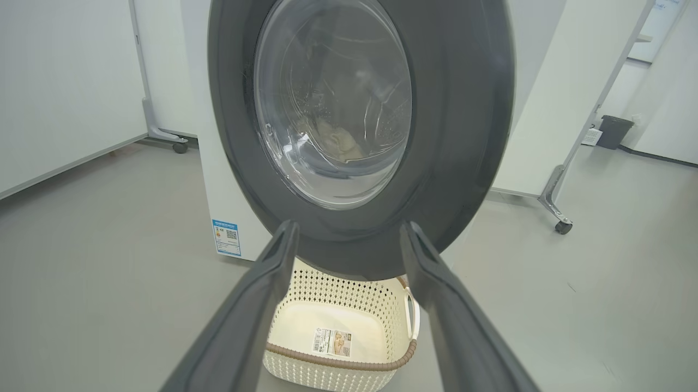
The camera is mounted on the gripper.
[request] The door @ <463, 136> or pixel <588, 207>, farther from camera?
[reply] The more distant is pixel <588, 207>.
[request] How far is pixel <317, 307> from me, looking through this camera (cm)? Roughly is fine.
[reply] Looks like 59 centimetres.
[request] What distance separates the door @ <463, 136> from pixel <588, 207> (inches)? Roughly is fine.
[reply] Somewhere around 59 inches.
